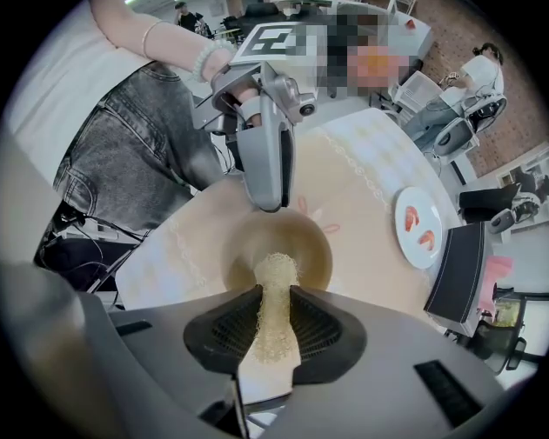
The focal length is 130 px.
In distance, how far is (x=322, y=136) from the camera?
0.734 feet

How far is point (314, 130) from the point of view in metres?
0.23

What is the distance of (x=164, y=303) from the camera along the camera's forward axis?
16.2 cm

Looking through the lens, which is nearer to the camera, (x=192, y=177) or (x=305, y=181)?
(x=305, y=181)

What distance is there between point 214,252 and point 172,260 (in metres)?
0.08

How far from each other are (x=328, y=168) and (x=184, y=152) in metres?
0.32

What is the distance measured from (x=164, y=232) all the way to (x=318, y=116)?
1820 millimetres

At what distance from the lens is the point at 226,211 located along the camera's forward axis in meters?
0.19

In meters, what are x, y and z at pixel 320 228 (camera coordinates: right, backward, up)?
(0.067, -0.184, -0.012)

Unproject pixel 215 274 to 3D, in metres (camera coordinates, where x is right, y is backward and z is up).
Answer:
(-0.086, -0.173, -0.079)

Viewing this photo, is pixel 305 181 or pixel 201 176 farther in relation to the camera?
pixel 201 176

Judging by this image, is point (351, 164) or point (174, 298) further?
point (351, 164)

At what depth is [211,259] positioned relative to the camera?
17.8 centimetres

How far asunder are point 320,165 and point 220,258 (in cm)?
21.7

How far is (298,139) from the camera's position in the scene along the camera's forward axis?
0.22 meters

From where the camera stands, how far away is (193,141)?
0.860 feet

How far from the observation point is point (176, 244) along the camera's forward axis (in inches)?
7.21

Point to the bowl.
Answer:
(314, 249)
